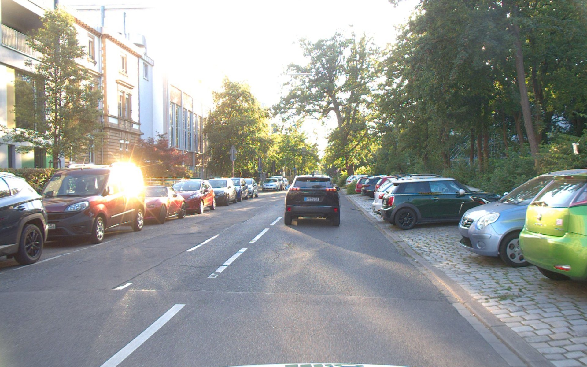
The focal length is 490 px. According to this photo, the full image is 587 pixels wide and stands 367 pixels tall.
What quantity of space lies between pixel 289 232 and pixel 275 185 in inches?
1614

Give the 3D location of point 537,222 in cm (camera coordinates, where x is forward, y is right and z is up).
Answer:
(656, 318, -53)

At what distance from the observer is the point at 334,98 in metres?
57.8

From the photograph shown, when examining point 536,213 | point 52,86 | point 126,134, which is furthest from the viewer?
point 126,134

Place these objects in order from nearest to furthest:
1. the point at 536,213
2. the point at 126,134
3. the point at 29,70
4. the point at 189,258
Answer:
1. the point at 536,213
2. the point at 189,258
3. the point at 29,70
4. the point at 126,134

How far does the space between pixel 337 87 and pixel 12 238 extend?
56.5m

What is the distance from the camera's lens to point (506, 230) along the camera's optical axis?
8080mm

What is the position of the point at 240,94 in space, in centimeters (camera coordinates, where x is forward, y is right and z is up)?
(5813, -677, 960)

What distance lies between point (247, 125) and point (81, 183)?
43.7 metres

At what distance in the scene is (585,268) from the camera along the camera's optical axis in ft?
18.5

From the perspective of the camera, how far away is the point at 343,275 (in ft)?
25.1

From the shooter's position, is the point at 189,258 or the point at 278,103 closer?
the point at 189,258

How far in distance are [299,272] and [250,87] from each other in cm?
5537

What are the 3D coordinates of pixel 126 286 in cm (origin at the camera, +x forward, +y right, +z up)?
(680, -236, -139)

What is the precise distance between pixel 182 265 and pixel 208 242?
9.47 feet

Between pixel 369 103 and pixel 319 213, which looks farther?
pixel 369 103

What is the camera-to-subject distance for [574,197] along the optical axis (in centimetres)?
597

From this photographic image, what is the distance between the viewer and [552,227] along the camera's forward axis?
607cm

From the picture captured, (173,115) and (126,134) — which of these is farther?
(173,115)

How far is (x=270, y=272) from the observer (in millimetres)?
7768

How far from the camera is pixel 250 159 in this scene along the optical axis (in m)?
57.2

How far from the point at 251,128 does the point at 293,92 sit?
807 centimetres

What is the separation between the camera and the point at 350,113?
62338mm
